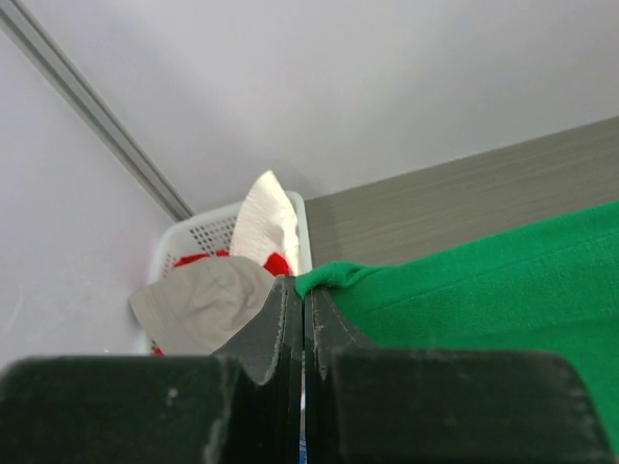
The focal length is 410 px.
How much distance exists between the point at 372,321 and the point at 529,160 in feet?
2.194

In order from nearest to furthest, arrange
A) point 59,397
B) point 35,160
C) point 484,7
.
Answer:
point 59,397 → point 35,160 → point 484,7

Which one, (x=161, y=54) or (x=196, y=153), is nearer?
(x=161, y=54)

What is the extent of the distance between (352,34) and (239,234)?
0.354 metres

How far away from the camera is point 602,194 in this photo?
0.620 m

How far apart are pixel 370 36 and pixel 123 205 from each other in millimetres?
440

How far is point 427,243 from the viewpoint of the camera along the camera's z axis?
662 mm

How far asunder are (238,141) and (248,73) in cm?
12.4

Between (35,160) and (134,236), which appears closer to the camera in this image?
(35,160)

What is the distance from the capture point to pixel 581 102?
670 millimetres

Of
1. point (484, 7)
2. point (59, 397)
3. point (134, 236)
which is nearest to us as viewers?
point (59, 397)

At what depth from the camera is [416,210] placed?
0.709 m

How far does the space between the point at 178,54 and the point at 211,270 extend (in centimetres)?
29.7

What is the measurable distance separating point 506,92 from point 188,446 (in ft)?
2.400

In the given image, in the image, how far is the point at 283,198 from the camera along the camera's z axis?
2.106 feet

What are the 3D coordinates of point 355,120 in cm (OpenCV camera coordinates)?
(7.4, -17.9, 66.5)

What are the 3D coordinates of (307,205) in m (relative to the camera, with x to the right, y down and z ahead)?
(-0.004, -0.050, 0.791)

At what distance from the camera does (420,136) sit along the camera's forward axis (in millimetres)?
702

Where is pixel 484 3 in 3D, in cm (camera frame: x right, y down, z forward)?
(23.0, -30.0, 53.6)

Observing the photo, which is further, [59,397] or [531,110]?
[531,110]

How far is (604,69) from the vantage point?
0.627 m

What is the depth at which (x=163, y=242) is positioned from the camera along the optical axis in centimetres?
70.3

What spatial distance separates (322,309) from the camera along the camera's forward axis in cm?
10.8
